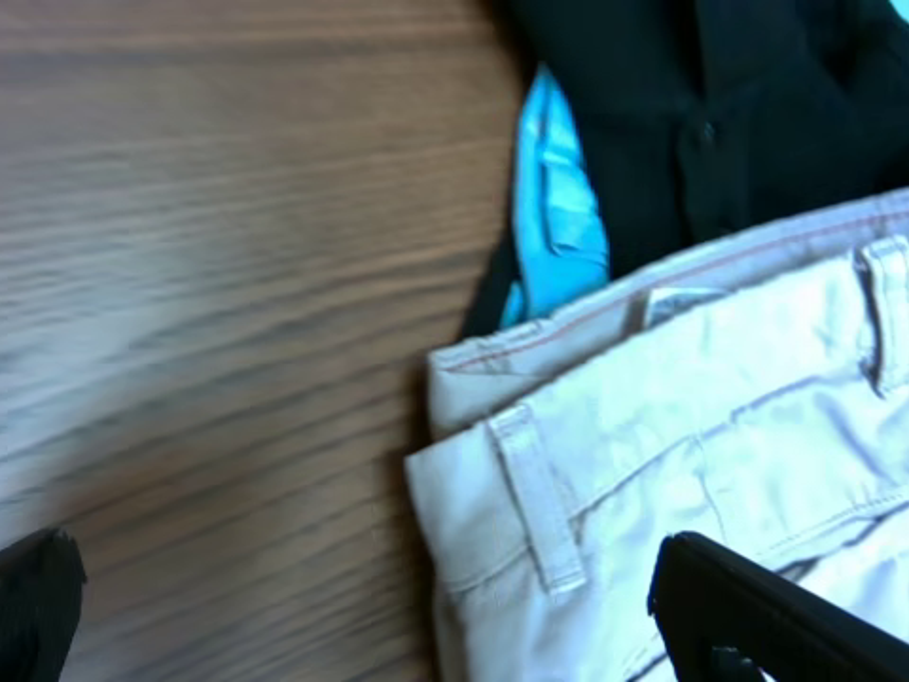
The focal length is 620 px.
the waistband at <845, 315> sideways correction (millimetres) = right: 156
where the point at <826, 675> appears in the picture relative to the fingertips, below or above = below
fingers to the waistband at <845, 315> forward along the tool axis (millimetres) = 114
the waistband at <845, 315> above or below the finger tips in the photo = above
